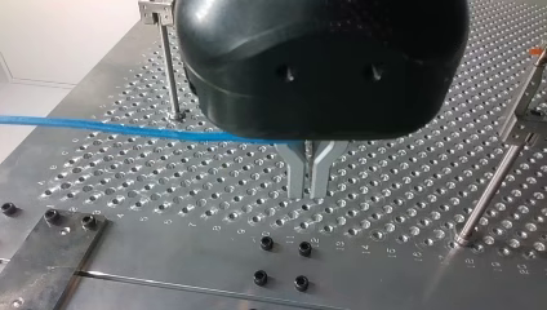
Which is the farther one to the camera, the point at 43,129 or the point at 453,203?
the point at 43,129

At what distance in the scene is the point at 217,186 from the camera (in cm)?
35.3

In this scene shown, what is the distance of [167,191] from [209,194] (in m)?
0.04

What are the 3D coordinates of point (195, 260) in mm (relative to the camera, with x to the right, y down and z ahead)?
(-61, 73, 296)

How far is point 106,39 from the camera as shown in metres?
1.54

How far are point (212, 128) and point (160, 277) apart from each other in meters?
0.18

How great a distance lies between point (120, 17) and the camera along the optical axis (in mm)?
1472

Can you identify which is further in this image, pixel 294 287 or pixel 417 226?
pixel 417 226

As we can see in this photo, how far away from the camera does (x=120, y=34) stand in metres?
1.52

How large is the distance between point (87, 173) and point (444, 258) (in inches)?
12.34

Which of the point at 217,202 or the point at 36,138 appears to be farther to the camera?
the point at 36,138

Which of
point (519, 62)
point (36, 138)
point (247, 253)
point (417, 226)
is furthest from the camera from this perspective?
point (519, 62)

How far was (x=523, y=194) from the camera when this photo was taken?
36.3cm

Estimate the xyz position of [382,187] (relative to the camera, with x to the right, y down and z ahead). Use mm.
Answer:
(97, 22, 361)

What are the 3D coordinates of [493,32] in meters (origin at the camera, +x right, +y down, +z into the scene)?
(0.346, -0.209, 0.629)

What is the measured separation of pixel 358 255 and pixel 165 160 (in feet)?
0.65

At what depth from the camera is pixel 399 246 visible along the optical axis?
313 millimetres

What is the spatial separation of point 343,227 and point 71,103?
1.073ft

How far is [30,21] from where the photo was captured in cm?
152.2

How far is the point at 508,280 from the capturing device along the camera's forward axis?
29.4cm

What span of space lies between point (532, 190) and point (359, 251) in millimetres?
188

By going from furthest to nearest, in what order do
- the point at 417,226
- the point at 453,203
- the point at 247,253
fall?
the point at 453,203, the point at 417,226, the point at 247,253

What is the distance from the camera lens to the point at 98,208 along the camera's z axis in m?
0.33
